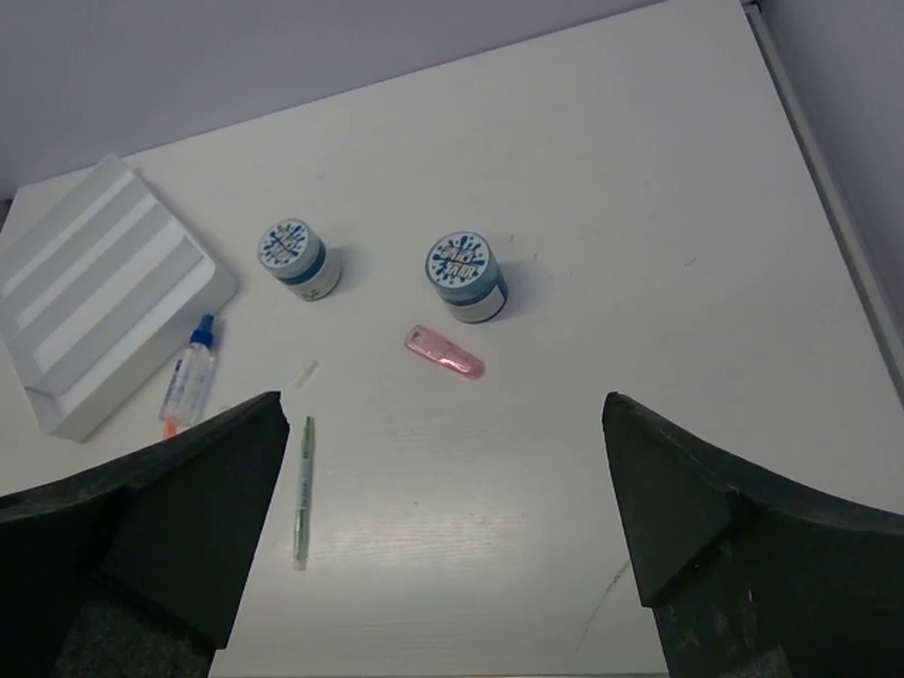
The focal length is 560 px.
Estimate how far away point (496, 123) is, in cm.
65.5
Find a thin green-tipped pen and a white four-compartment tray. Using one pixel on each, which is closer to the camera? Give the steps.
Thin green-tipped pen: at (302, 509), depth ≈ 52.8 cm
White four-compartment tray: at (108, 286), depth ≈ 73.0 cm
Comparison: 52.8 < 73.0
Closer: thin green-tipped pen
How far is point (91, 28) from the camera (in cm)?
66.1
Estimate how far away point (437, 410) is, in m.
0.530
